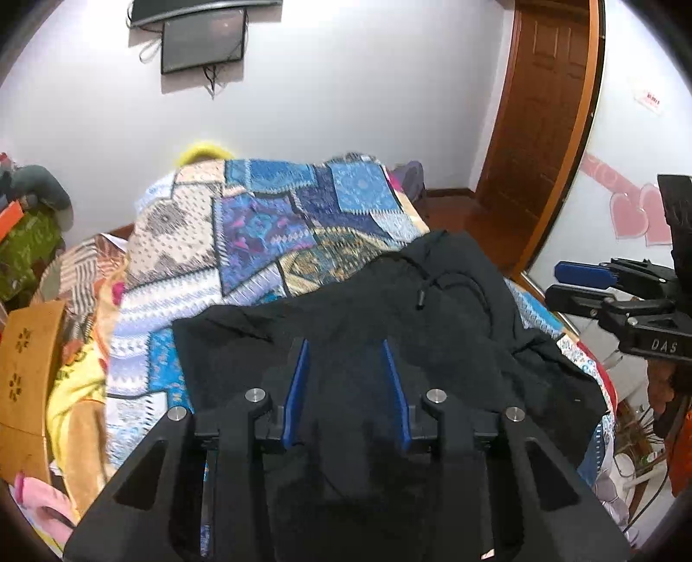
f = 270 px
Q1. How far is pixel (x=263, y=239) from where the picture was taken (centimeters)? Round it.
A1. It's roughly 45 centimeters from the lens.

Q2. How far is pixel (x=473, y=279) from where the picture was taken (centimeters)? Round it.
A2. It's roughly 35 centimeters from the lens.

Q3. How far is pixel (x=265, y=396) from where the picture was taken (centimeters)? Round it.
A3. It's roughly 8 centimeters from the lens.

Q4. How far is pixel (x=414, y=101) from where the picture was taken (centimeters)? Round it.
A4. It's roughly 138 centimeters from the lens.

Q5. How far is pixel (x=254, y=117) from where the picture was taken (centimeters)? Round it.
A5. It's roughly 109 centimeters from the lens.

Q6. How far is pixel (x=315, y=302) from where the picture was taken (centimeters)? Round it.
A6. It's roughly 35 centimeters from the lens.

